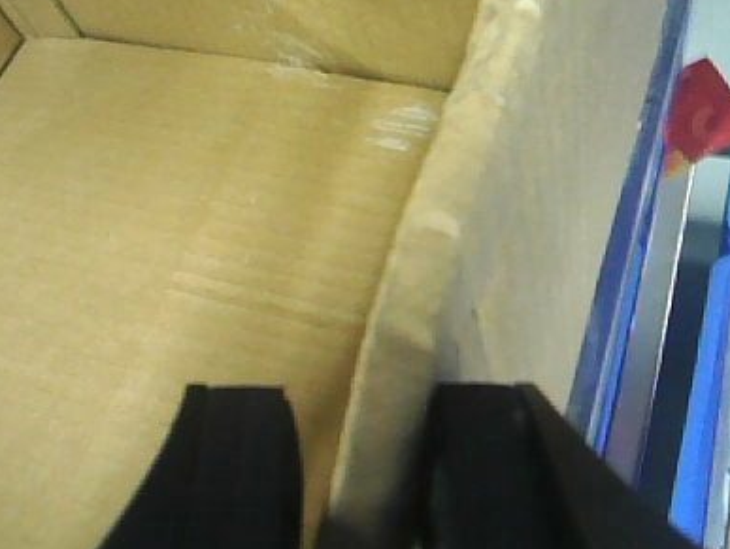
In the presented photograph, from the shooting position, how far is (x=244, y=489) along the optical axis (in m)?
0.09

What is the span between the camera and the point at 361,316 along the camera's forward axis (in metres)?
0.35

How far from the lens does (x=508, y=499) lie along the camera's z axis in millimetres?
94

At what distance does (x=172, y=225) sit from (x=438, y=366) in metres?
0.25

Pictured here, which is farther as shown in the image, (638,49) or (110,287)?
(110,287)

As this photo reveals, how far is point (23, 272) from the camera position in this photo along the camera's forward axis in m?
0.35

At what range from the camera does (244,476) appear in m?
0.10

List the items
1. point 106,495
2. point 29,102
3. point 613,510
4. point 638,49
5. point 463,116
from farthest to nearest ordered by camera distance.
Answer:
point 29,102, point 106,495, point 638,49, point 463,116, point 613,510

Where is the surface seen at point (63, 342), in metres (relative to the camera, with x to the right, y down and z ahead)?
(-0.106, 0.024, 0.329)

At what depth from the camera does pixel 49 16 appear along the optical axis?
1.365ft

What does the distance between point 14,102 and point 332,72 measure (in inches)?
5.80

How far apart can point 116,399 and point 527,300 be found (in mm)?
196

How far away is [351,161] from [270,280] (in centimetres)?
5.9

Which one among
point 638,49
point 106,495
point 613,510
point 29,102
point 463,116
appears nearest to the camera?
point 613,510

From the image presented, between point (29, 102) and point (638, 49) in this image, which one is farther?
point (29, 102)

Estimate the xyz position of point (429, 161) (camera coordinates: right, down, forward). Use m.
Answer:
(0.008, -0.014, 0.116)

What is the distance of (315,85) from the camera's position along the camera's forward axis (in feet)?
1.22

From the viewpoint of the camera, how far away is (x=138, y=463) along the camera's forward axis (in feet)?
1.03

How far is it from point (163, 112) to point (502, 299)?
269 mm

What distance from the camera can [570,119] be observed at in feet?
0.54

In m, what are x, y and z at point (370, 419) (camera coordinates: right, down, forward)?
(0.001, 0.015, 0.101)

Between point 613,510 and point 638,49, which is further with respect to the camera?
point 638,49

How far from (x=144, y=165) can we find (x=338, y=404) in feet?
0.40
